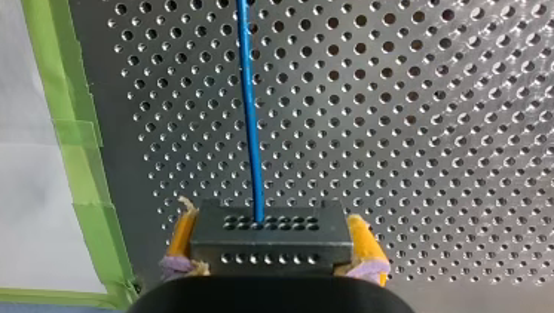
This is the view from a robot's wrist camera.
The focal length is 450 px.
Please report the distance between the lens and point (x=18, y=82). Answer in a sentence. The camera is separated from point (x=18, y=82) by 38.5 centimetres.
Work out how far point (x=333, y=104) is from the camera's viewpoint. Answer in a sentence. From the lens, point (x=333, y=104) is about 36.3 centimetres away.
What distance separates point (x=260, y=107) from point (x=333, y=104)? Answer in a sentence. The distance of point (x=260, y=107) from point (x=333, y=104) is about 6.0 centimetres.
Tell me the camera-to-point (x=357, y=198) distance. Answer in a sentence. The distance between the lens and point (x=357, y=198) is 40.4 centimetres.
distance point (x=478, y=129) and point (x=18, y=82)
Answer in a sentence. Point (x=478, y=129) and point (x=18, y=82) sit about 38.8 centimetres from each other.
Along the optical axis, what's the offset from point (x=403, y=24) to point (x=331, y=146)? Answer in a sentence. The extra depth of point (x=331, y=146) over point (x=403, y=24) is 5.6 centimetres.
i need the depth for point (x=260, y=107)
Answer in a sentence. Point (x=260, y=107) sits 37.1 centimetres from the camera.
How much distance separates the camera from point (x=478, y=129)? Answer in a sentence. Point (x=478, y=129) appears at a camera distance of 36.2 centimetres.
